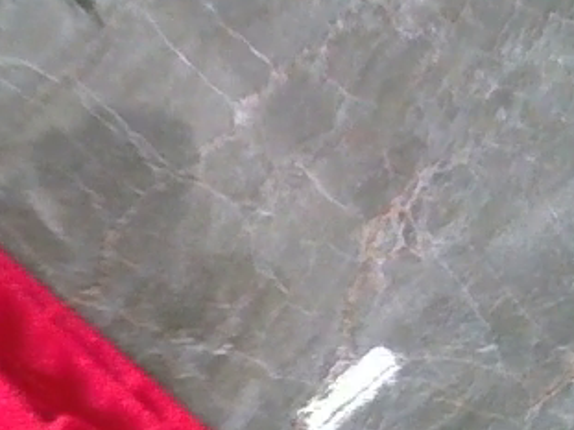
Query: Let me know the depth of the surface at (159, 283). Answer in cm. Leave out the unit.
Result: 15
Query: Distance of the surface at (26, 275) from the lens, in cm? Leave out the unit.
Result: 14
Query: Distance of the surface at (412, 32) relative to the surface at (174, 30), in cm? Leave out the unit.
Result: 5
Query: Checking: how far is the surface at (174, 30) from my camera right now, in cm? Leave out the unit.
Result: 15
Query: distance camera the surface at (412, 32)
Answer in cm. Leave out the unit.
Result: 16
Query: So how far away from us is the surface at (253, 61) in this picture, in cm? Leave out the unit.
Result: 15
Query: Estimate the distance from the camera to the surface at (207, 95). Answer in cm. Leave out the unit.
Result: 15
